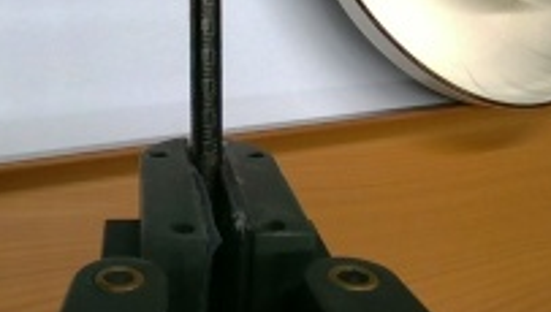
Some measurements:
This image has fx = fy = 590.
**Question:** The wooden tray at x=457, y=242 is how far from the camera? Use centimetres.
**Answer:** 26.9

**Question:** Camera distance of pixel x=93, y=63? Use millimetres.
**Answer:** 210

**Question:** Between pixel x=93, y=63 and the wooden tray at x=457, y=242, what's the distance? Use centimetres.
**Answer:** 17.0

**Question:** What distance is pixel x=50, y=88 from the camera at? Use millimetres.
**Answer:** 199

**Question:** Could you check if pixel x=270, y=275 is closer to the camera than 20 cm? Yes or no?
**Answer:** yes

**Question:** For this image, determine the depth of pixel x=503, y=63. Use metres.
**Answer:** 0.308

